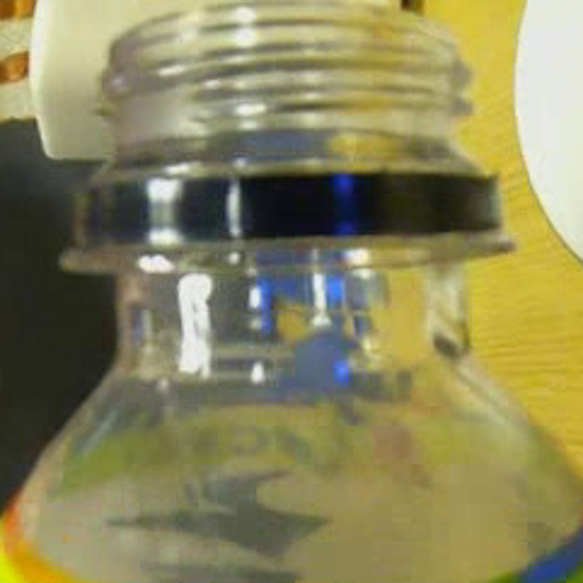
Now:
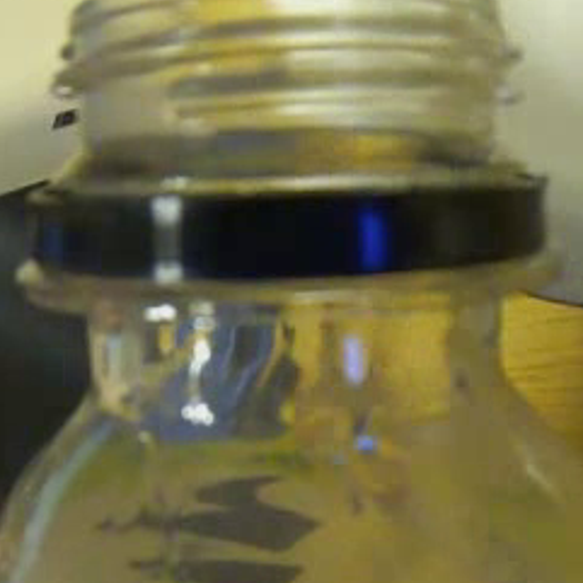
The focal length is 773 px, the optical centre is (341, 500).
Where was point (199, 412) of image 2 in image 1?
moved
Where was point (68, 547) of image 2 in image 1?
moved
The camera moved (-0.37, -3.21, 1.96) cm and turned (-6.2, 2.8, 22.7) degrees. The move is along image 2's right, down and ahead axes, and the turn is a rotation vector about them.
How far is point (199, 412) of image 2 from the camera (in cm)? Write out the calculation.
Match in image 1: it moved, so can't triangulate
Depth by eye ~ 6.5 cm
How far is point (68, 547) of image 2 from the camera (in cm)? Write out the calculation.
Match in image 1: it moved, so can't triangulate
Depth by eye ~ 6.6 cm
